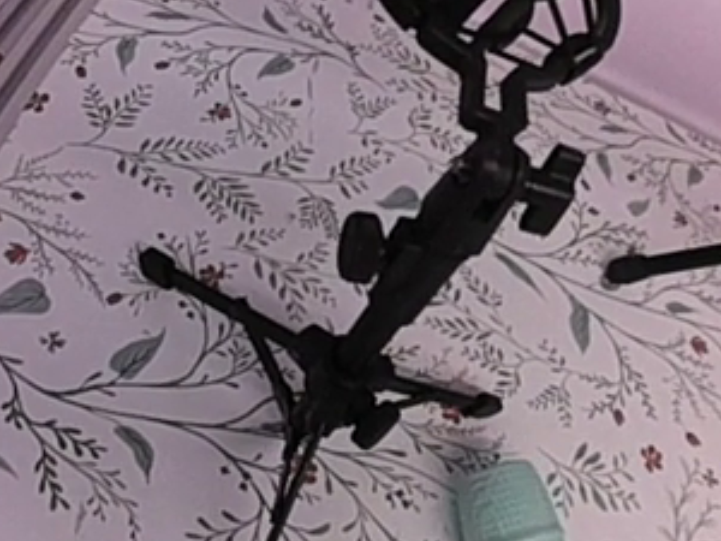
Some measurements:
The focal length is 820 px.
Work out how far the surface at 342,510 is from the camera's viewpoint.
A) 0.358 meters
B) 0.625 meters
A) 0.358 meters
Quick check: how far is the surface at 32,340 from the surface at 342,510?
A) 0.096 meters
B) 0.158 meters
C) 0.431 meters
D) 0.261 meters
B) 0.158 meters
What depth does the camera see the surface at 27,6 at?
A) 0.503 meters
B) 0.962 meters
A) 0.503 meters
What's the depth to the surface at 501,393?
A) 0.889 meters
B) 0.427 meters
B) 0.427 meters
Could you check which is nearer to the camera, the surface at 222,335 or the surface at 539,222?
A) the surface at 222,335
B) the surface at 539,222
B) the surface at 539,222
